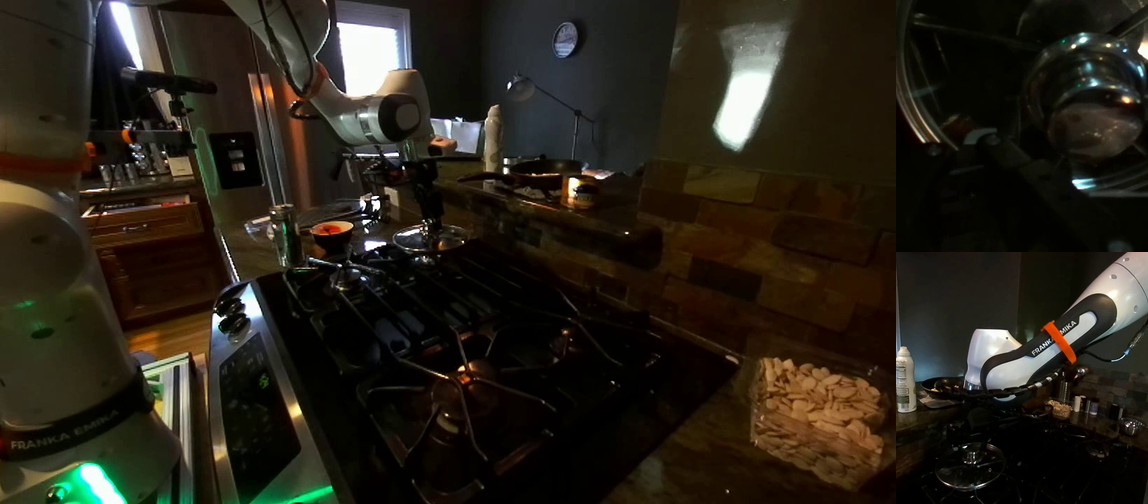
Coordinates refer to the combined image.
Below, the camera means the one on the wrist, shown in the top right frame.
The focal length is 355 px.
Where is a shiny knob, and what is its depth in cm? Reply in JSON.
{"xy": [1090, 98], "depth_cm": 15.1}
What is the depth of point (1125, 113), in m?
0.16
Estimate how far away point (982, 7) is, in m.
0.22
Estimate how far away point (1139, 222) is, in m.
0.09
